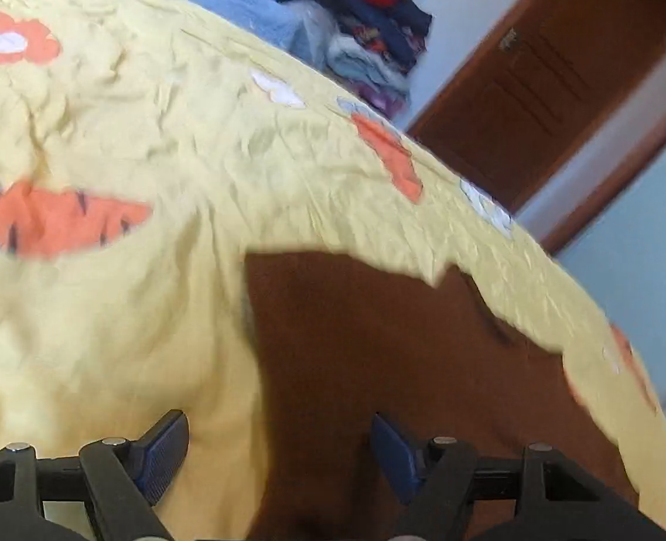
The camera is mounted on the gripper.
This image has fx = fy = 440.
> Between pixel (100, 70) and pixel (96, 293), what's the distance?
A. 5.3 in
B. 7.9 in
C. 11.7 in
B.
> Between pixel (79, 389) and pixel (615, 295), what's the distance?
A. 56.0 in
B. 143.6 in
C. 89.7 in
A.
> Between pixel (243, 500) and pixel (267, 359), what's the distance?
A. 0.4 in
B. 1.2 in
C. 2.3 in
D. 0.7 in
C.
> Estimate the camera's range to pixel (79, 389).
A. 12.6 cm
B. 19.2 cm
A.
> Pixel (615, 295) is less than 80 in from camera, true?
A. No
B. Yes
B.
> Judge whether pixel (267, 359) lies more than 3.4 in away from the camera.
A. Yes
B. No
A.
